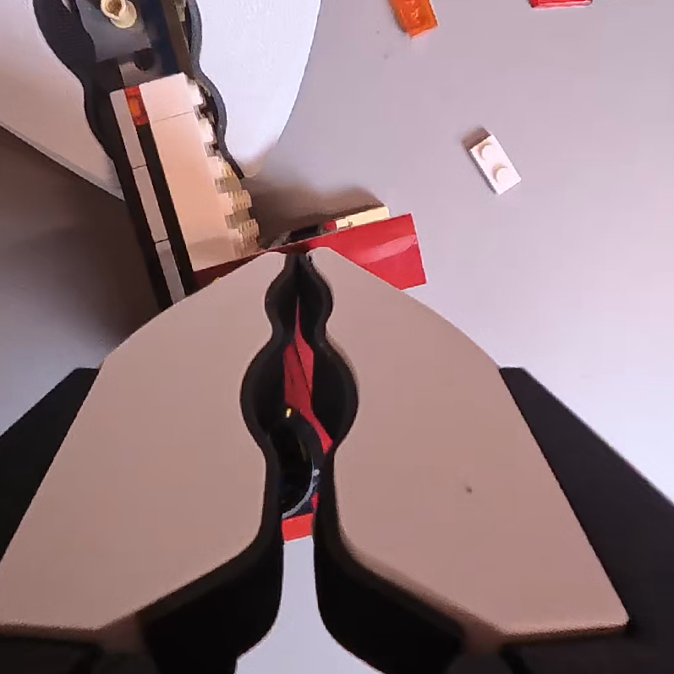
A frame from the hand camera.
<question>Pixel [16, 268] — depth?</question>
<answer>Approximately 20.7 cm.</answer>
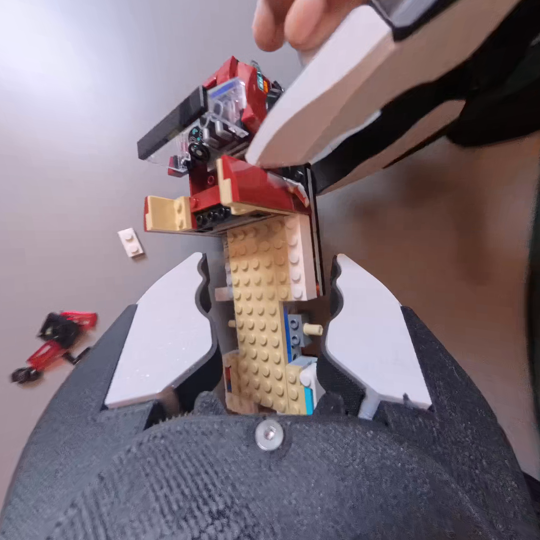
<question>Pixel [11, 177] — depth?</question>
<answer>Approximately 13.1 cm.</answer>
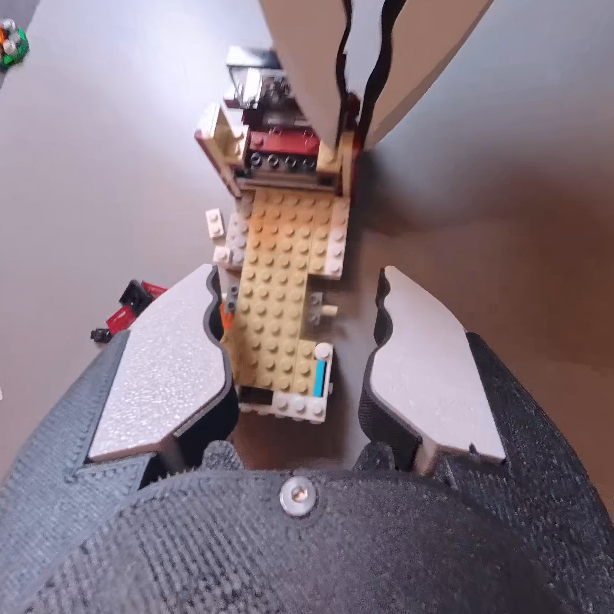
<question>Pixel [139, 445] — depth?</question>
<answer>Approximately 6.2 cm.</answer>
